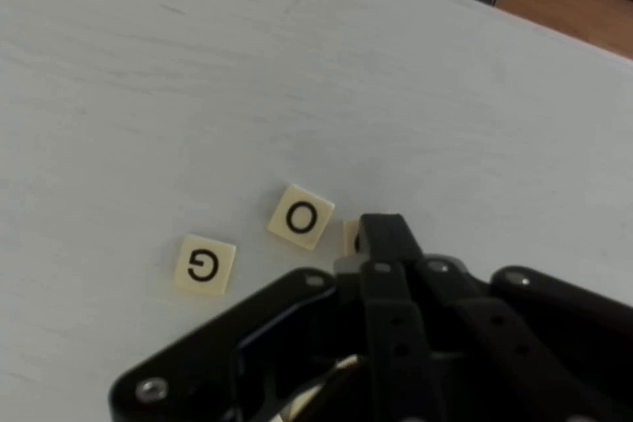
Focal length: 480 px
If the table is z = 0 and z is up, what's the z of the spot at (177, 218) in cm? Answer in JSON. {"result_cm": 0.0}
